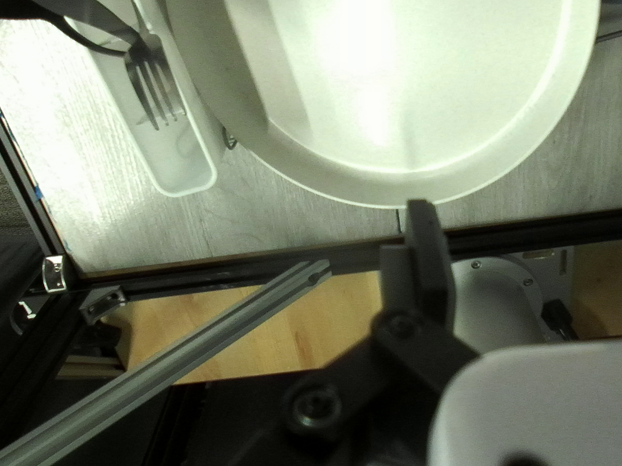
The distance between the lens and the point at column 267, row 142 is 39 centimetres.
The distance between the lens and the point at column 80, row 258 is 54 centimetres.
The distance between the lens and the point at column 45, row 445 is 39 centimetres.
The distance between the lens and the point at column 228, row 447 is 90 centimetres.
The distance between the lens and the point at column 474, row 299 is 46 centimetres.
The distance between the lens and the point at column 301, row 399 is 10 centimetres.
